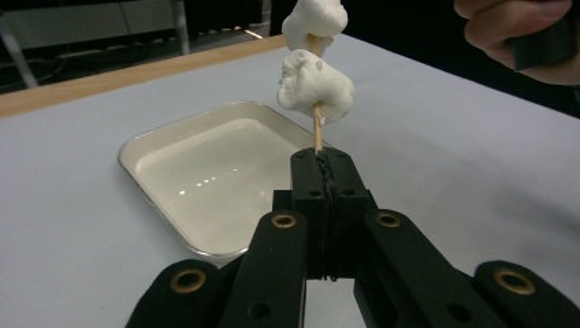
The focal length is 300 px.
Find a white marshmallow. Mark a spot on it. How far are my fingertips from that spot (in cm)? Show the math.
Where the fingertips would meet: at (315, 183), depth ≈ 11.4 cm
White marshmallow: at (319, 17), depth ≈ 14.2 cm
Forward = object depth - fingertip depth = 14.2 - 11.4 = 2.8 cm
Right of the fingertips ≈ 0.5 cm
Down from the fingertips ≈ -7.8 cm
Total distance = √(forward² + right² + down²) = √(2.8² + 0.5² + (-7.8)²) = 8.3 cm
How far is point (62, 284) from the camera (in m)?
0.173
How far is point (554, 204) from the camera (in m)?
0.268
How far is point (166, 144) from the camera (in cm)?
27.2
